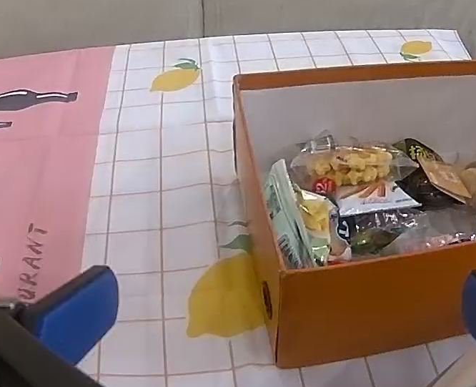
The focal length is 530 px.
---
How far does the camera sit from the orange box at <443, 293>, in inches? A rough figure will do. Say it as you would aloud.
Thirteen inches
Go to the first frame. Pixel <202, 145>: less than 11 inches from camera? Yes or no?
No
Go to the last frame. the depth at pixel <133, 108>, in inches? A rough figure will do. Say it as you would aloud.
Twenty-four inches
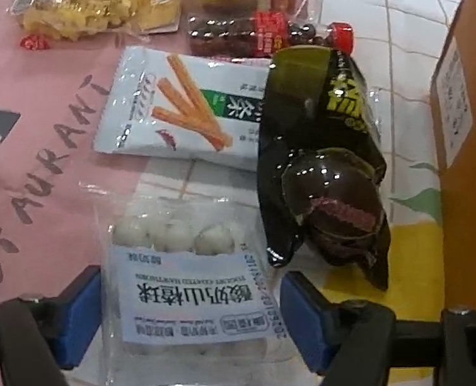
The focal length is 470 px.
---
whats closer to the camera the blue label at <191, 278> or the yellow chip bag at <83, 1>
The blue label
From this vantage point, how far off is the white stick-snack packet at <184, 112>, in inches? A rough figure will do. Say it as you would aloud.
Nine inches
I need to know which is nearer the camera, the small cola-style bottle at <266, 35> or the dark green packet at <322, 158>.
The dark green packet
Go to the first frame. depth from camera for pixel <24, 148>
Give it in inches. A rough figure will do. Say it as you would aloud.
Twenty-two inches
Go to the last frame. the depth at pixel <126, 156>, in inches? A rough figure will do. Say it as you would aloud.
Nine inches
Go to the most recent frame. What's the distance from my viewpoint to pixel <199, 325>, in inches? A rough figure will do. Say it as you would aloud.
Five inches
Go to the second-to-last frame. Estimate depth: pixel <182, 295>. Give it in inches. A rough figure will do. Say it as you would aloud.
Seventeen inches
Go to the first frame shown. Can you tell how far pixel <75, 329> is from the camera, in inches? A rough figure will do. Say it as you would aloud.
Four inches
